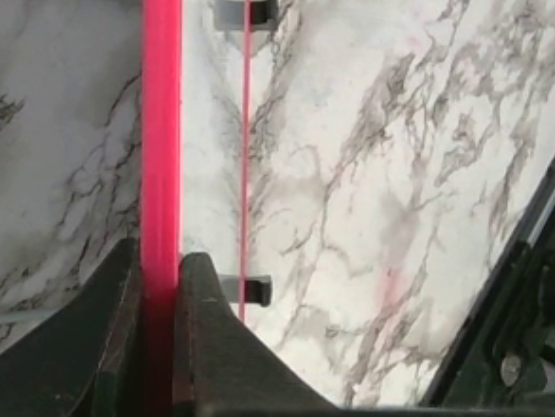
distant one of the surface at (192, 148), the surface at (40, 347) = The surface at (192, 148)
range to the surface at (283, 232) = 46 cm
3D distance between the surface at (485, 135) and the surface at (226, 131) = 29 cm
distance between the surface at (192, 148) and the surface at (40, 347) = 31 cm
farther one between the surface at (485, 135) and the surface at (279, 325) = The surface at (485, 135)
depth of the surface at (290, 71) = 45 cm
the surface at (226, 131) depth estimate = 41 cm
